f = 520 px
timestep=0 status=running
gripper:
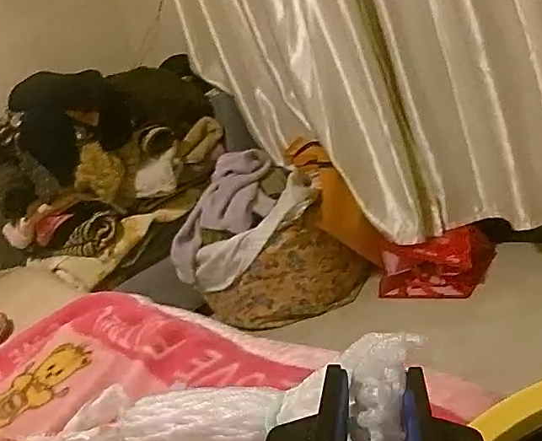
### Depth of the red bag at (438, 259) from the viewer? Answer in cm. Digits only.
147

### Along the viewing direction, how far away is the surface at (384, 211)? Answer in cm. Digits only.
153

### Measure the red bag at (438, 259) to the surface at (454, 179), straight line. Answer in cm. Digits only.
25

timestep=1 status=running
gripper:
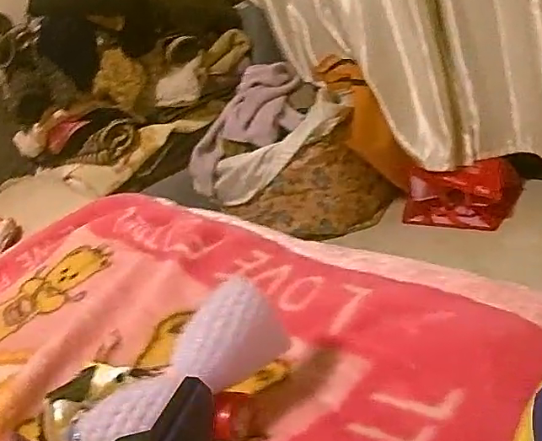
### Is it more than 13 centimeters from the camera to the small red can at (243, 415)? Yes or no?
Yes.

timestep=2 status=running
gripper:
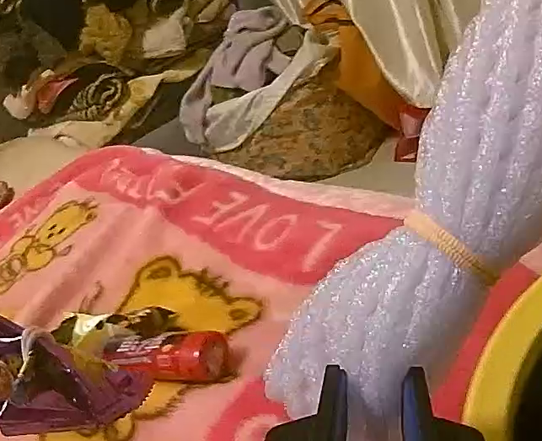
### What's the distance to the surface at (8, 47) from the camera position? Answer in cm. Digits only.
162

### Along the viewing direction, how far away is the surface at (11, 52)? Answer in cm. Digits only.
161

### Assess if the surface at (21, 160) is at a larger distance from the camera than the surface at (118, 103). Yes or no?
No.

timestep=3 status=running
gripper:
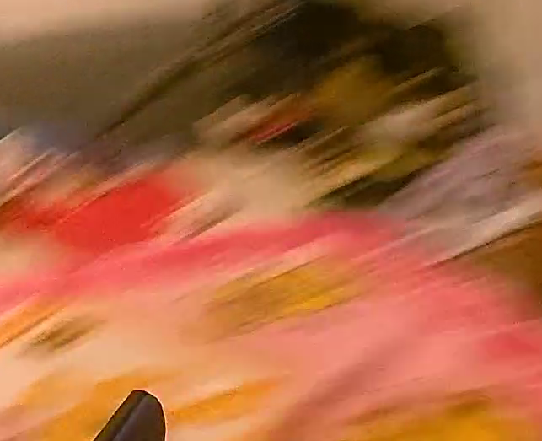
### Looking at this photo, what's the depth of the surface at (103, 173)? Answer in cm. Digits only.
158

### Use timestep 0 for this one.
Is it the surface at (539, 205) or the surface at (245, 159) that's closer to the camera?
surface at (539, 205)

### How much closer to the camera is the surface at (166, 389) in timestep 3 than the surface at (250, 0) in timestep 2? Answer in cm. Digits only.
139

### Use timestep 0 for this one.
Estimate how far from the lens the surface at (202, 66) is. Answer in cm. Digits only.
205

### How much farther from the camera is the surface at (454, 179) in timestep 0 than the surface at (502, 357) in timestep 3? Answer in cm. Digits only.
106

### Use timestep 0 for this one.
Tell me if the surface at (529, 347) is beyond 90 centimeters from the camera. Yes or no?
Yes.

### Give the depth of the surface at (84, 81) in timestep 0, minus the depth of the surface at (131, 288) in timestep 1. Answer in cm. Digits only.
125

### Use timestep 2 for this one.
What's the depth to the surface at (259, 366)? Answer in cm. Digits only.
31

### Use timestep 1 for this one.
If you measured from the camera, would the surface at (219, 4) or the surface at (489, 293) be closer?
surface at (489, 293)

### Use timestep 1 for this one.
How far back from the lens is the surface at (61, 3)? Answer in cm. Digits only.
164

